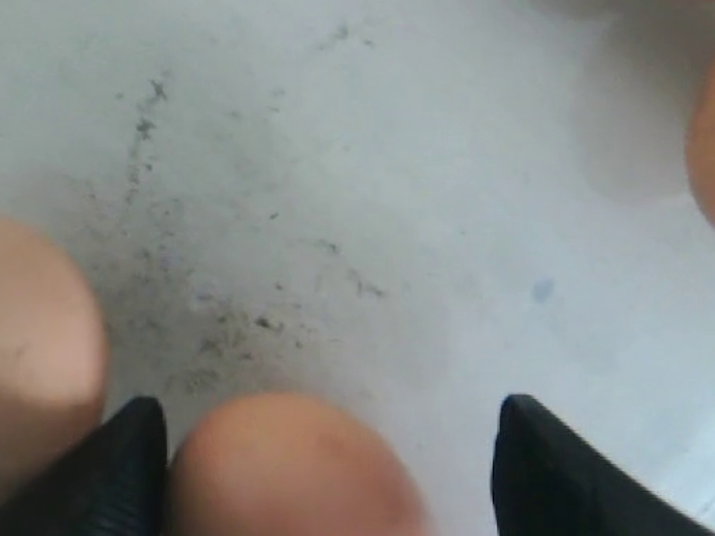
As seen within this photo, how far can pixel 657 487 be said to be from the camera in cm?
16.7

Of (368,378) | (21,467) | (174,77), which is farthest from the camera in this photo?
(368,378)

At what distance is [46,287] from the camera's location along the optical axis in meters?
0.093

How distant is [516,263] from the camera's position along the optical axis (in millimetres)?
147

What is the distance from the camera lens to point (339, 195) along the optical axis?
0.449 feet

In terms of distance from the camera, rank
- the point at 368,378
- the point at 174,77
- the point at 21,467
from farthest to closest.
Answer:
the point at 368,378
the point at 174,77
the point at 21,467

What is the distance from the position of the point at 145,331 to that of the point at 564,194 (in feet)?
0.292

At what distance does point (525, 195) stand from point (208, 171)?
64 mm

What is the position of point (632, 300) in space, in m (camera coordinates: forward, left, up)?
(0.154, -0.059, -0.007)

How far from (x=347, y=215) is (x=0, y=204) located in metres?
0.064

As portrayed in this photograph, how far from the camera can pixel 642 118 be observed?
144 mm

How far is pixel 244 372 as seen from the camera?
14.2cm

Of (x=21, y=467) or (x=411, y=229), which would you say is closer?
(x=21, y=467)

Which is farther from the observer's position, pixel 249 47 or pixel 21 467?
pixel 249 47

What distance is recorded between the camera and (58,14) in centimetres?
12.1

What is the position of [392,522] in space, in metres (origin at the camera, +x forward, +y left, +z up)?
(0.102, -0.005, -0.037)

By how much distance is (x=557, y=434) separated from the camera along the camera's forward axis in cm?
10.3

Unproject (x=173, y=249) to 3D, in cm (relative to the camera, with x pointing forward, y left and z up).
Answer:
(13.4, 3.6, 0.4)

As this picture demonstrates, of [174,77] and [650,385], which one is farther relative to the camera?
[650,385]

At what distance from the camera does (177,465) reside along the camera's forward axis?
10.9cm

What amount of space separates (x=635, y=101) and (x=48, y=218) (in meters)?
0.116

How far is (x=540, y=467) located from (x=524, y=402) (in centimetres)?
1.9
